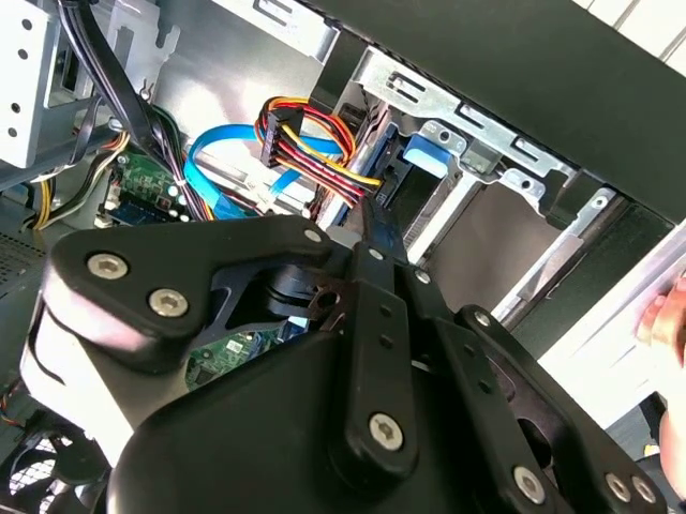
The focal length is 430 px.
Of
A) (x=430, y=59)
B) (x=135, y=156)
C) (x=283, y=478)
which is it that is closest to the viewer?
(x=283, y=478)

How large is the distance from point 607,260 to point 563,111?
0.058 meters

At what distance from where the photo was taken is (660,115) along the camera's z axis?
0.127m

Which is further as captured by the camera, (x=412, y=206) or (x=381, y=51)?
(x=412, y=206)

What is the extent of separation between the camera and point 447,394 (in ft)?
0.287

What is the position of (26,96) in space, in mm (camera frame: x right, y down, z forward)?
(-113, -56, 151)

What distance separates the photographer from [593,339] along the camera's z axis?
0.379 m

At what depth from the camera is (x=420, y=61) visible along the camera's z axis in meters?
0.126

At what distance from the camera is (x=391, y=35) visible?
12.4cm

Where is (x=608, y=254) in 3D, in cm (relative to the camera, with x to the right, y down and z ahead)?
(9.5, 0.0, 15.0)

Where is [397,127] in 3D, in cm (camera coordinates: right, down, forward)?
(2.1, -4.8, 16.2)

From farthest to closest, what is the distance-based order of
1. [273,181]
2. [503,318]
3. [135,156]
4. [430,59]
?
[135,156]
[273,181]
[503,318]
[430,59]

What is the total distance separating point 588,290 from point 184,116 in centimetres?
28.4

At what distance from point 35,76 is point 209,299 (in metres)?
0.128

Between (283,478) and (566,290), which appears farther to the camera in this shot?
(566,290)

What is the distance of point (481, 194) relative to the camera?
0.989 feet

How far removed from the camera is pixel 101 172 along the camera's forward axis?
316 millimetres

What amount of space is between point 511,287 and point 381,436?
123mm

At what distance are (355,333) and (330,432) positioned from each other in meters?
0.021

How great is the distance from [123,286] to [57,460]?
0.354 meters

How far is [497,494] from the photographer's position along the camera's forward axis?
0.064 meters

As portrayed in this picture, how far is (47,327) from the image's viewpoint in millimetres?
72
